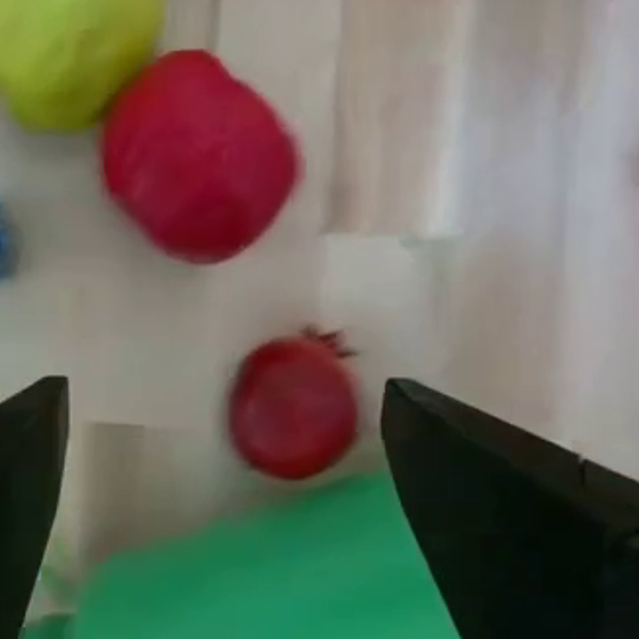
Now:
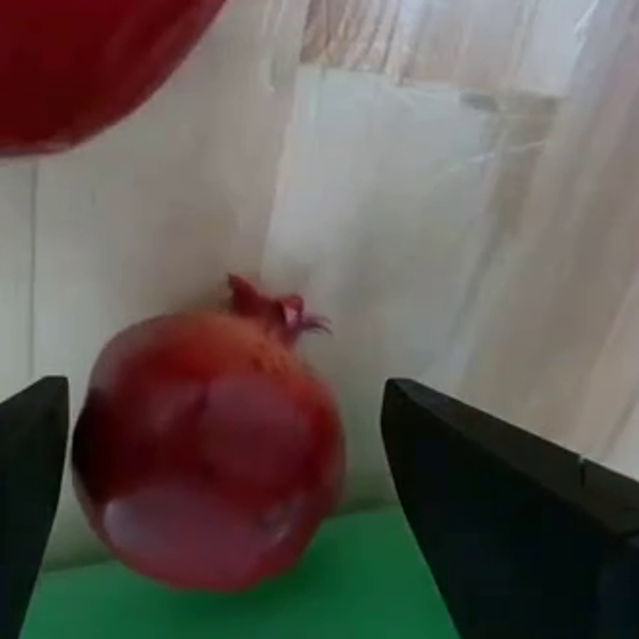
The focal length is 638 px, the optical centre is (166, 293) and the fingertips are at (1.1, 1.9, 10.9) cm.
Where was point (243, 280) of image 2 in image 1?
[309, 327]
